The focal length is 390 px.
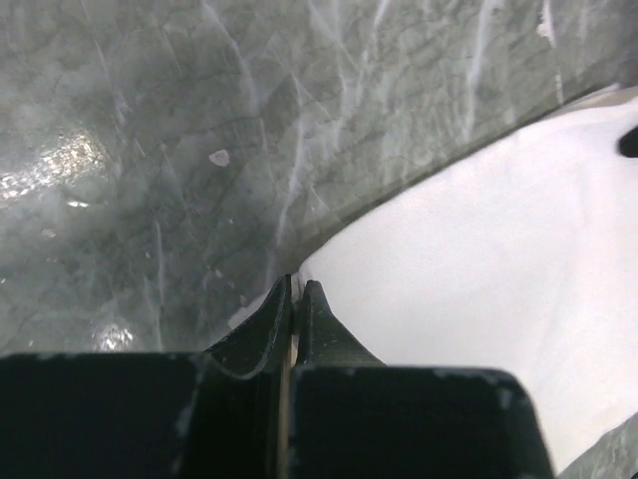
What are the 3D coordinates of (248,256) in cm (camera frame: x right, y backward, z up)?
(-2.9, -16.2, -0.6)

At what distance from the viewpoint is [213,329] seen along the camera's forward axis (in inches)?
6.47

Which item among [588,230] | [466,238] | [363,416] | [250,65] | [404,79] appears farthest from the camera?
[588,230]

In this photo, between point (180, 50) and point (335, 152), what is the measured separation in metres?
0.070

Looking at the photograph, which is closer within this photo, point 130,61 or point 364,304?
point 130,61

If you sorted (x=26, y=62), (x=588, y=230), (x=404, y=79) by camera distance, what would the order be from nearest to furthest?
(x=26, y=62)
(x=404, y=79)
(x=588, y=230)

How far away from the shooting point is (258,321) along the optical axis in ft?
0.326

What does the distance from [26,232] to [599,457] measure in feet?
1.438

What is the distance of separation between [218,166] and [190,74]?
0.033 meters

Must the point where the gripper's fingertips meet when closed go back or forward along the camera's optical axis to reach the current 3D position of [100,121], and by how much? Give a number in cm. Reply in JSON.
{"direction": "back", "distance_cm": 1.9}

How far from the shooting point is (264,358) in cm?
7.6

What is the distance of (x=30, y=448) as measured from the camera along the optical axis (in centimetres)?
3.0

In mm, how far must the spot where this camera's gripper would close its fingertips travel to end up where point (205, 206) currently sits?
49

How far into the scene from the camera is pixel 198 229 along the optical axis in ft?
0.498

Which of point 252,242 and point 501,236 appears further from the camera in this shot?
point 501,236

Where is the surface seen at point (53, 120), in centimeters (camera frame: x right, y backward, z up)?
(-8.6, -12.5, 3.9)

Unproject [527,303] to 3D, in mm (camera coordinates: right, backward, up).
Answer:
(125, -231, -37)

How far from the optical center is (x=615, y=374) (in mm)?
280

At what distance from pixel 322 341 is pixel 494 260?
6.30 inches

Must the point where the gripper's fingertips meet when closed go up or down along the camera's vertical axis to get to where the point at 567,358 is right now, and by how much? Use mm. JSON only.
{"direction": "down", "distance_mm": 60}

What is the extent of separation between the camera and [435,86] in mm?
178

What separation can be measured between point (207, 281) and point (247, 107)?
0.231ft

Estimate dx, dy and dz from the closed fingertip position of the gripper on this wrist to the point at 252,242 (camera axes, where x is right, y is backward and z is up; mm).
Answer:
(-21, -12, 17)

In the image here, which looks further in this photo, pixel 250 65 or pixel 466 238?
pixel 466 238

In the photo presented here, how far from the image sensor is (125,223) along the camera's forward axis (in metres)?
0.141

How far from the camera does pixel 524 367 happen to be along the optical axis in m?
0.243

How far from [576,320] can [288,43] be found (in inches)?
9.55
